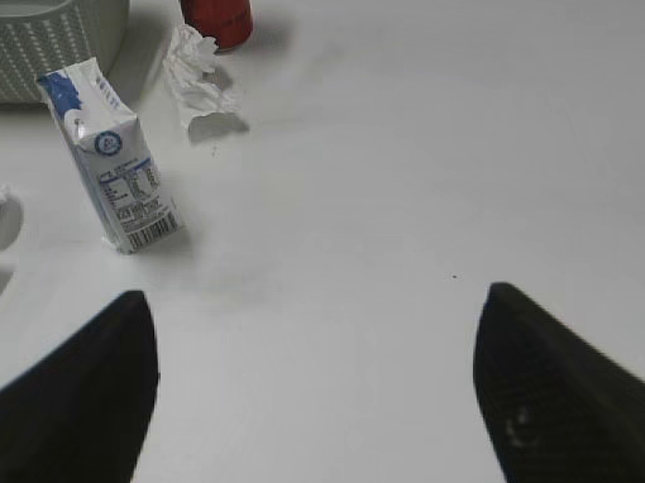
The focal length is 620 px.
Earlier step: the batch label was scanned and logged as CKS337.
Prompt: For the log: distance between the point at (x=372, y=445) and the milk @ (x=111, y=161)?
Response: Roughly 0.212 m in a straight line.

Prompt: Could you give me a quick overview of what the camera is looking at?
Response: The camera looks down on a mostly bare white surface, with two dark gripper fingers at the lower left and right. The items are gathered toward the upper left: a white and blue carton, a crumpled white piece of paper or tissue, part of a grey-green basket-like container and the bottom of something red. A white object is also partly cut off at the left edge.

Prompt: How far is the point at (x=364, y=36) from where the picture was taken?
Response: Approximately 0.529 m.

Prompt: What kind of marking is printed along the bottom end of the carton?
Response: A black-and-white barcode

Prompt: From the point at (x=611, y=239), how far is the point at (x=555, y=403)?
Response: Best guess: 0.352 m.

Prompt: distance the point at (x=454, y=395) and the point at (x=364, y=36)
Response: My estimate is 0.319 m.

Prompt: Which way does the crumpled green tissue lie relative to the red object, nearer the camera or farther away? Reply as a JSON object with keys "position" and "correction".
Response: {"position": "nearer the camera", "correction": "the crumpled tissue is white, not green"}

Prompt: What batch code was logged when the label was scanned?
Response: The batch code logged was CKS337.

